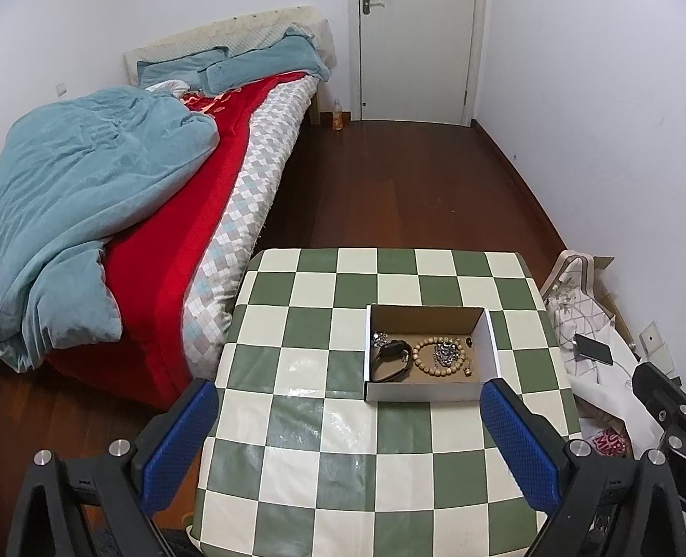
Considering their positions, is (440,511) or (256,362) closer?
(440,511)

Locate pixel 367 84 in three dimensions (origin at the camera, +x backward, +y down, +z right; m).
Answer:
(-1.952, -1.373, 0.167)

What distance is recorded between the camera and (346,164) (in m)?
1.71

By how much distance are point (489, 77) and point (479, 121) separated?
0.39 m

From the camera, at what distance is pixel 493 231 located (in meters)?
1.32

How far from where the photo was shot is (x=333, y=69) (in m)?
1.86

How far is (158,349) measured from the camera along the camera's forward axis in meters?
0.50

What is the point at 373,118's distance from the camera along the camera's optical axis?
2159 millimetres

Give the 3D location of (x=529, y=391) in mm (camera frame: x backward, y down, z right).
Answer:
(-403, 170, 285)

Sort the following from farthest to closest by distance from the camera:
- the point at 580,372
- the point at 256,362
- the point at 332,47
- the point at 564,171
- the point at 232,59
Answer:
the point at 332,47, the point at 232,59, the point at 564,171, the point at 580,372, the point at 256,362

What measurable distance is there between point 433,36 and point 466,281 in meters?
1.99

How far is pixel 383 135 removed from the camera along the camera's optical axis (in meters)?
1.99

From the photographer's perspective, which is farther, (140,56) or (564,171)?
(140,56)

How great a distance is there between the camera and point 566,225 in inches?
43.80

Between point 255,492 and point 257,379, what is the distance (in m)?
0.17

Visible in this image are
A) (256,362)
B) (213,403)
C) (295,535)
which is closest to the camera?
(213,403)

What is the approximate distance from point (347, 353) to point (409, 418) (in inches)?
5.32

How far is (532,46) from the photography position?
107.3 cm

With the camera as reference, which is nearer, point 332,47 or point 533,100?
point 533,100

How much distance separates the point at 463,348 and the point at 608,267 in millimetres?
845

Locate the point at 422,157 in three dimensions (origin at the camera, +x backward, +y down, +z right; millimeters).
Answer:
(-1765, -722, 470)

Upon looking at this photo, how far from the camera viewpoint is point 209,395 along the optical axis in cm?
10.3

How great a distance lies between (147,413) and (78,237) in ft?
2.02
